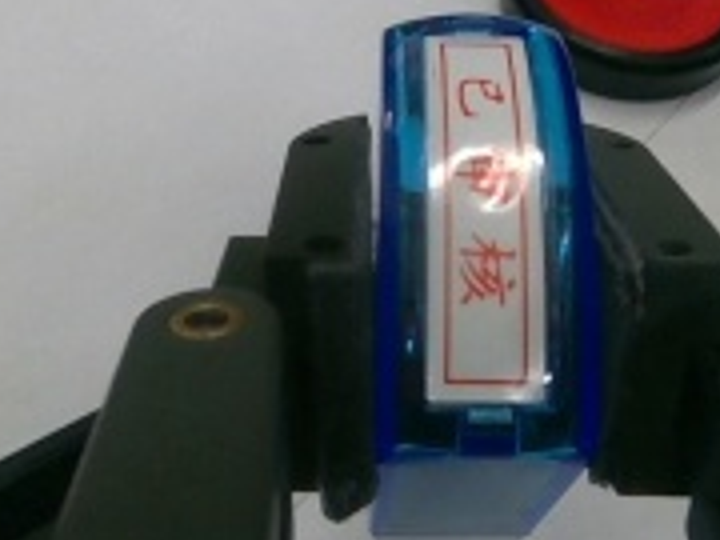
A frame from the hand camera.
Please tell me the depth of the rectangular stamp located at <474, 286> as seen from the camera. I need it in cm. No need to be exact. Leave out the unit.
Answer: 10
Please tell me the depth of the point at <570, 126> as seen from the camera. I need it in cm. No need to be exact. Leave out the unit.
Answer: 10
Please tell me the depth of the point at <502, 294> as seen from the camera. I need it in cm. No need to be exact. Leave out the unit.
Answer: 9
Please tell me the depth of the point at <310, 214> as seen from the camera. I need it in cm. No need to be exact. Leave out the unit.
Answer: 9
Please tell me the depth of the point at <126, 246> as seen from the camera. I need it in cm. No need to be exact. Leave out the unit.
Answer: 20
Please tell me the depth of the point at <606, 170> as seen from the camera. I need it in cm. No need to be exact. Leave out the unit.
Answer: 10
